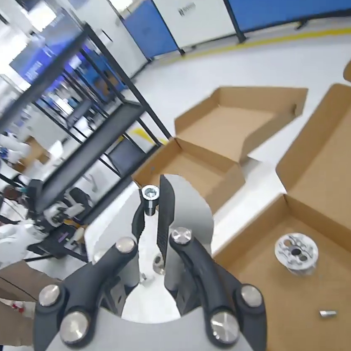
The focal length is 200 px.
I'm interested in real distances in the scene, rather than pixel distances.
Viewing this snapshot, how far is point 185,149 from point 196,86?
1.87m

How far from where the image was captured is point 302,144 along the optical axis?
34.4 cm

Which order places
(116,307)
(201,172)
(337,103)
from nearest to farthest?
(116,307), (337,103), (201,172)

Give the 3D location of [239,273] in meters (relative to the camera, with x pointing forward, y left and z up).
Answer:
(0.380, -0.118, -0.187)

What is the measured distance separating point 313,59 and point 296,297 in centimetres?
177.9

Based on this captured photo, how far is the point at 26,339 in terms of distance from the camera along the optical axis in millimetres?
928

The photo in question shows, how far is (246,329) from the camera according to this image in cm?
6.1

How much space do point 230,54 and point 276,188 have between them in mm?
2405

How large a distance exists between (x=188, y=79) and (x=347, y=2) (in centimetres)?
163.7

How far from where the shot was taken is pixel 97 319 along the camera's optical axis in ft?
0.19

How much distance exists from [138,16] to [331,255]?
399.4 cm

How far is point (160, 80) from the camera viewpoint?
128.98 inches

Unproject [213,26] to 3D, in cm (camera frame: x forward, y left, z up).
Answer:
(243.5, -46.6, 180.2)

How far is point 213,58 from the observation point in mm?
2586

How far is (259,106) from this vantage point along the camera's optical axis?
0.58 metres

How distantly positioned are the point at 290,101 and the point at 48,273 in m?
2.33

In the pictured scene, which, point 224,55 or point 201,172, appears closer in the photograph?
point 201,172

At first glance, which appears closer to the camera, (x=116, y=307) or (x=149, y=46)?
(x=116, y=307)

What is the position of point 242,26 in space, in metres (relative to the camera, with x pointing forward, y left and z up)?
(2.194, -0.735, 1.613)

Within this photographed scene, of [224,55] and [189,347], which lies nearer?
[189,347]

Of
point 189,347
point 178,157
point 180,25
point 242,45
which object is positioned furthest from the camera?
point 180,25

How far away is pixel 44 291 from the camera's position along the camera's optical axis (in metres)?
0.06

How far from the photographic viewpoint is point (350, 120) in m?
0.31
